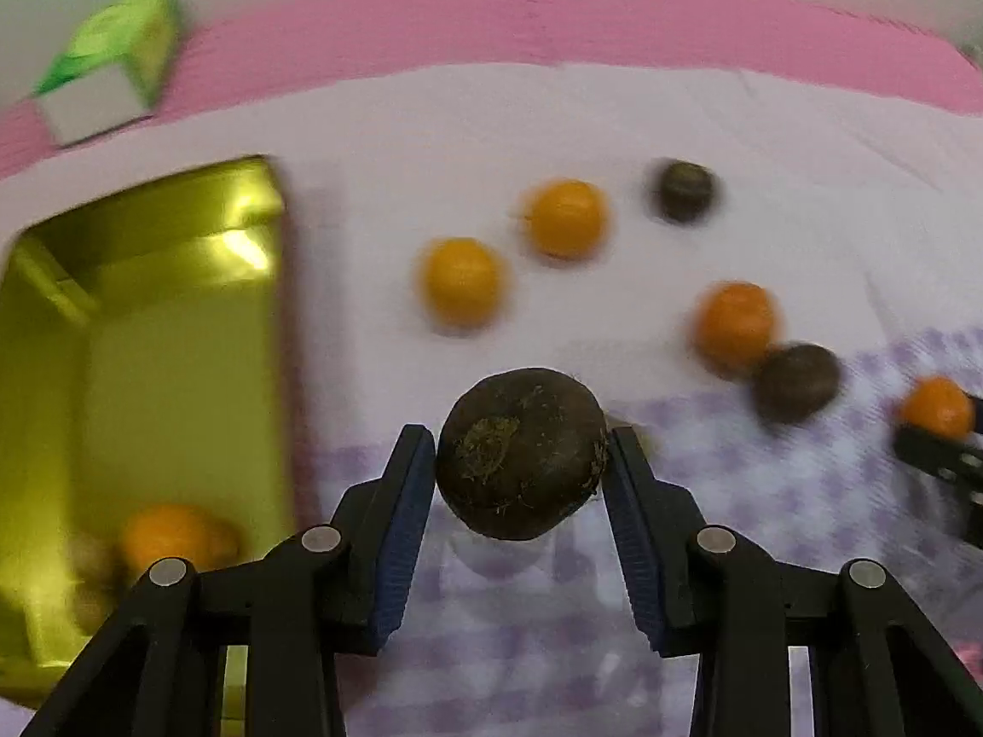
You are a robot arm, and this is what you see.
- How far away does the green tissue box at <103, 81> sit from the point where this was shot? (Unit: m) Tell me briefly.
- Estimated at 0.263 metres.
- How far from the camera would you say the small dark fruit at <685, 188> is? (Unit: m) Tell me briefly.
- About 0.255 metres from the camera.
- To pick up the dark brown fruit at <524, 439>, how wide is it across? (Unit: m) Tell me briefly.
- I'd estimate 0.041 metres.
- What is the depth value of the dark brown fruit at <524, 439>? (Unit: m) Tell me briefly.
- Somewhere near 0.107 metres.
